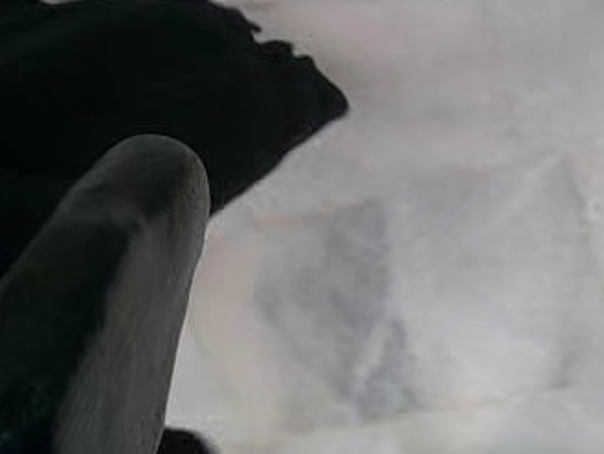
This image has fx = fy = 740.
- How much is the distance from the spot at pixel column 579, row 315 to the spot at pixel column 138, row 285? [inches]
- My estimate is 25.0 in.
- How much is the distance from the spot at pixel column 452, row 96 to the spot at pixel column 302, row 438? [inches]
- My estimate is 15.6 in.
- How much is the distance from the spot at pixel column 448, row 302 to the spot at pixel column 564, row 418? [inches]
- My estimate is 6.4 in.
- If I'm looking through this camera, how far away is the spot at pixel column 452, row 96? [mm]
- It's 592 mm away.
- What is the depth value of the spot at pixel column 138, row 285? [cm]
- Roughly 7.7 cm.
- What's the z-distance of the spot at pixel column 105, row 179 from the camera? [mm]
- That's 88 mm.
